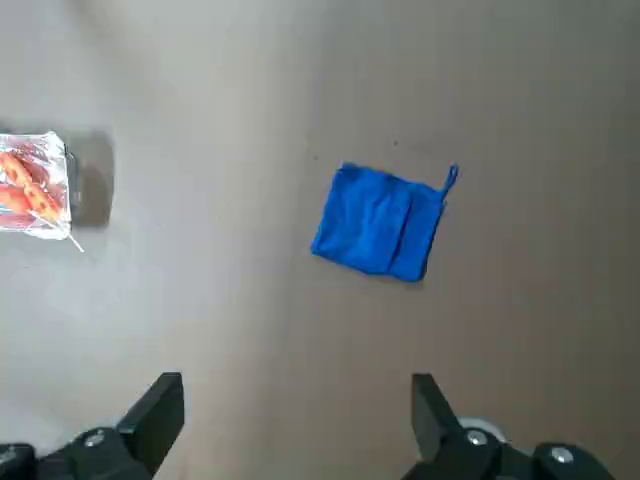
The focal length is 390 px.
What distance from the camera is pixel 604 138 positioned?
569mm

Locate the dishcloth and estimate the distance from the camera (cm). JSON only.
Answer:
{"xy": [380, 220], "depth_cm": 58.3}

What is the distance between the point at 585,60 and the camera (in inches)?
22.04

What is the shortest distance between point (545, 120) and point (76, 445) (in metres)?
0.659

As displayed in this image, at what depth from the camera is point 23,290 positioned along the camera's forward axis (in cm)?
62.6

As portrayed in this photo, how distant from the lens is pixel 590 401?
0.608m

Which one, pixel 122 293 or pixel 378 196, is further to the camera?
pixel 122 293

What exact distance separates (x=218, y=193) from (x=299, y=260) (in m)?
0.163

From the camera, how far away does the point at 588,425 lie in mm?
612

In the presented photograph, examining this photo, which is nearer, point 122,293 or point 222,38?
point 222,38

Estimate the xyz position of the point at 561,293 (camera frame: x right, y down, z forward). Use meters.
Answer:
(0.371, 0.080, 0.594)

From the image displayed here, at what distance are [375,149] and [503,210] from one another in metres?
0.215

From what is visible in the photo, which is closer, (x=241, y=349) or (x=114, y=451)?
(x=114, y=451)

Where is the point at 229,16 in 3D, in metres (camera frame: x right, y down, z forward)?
(-0.137, -0.336, 0.573)

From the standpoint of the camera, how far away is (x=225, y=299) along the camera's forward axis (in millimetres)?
615

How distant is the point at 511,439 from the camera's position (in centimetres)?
61.9

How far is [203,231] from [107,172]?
0.177 meters

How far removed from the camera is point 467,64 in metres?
0.567
